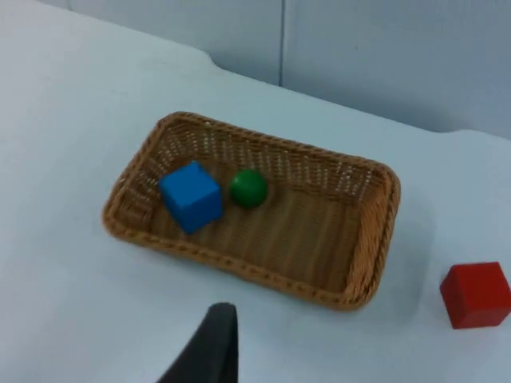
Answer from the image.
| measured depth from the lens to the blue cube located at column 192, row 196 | 51 cm. |
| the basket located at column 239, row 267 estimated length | 29 cm. |
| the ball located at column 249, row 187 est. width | 4 cm. |
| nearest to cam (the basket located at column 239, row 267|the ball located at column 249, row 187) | The basket. |
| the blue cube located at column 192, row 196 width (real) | 6 cm. |
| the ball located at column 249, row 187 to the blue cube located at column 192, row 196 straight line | 7 cm. |
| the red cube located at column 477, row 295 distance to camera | 46 cm. |
